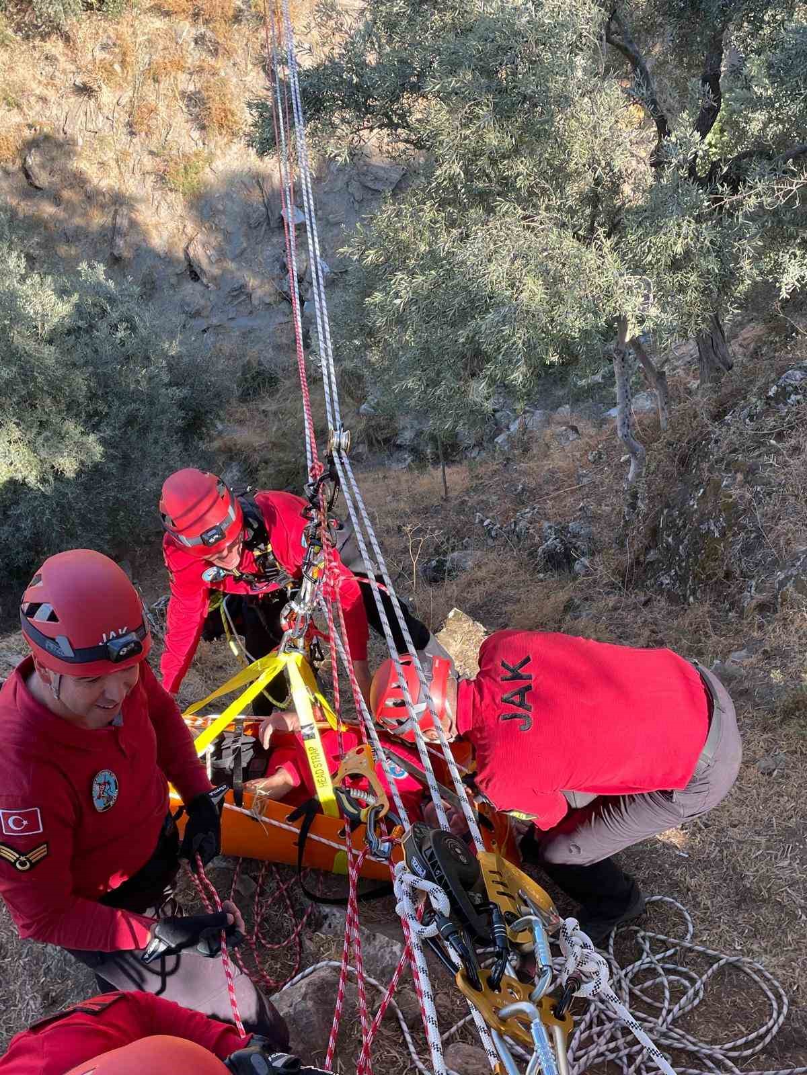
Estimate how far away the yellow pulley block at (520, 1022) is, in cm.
173.7
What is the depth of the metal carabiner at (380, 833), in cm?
251.6
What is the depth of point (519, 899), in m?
2.158
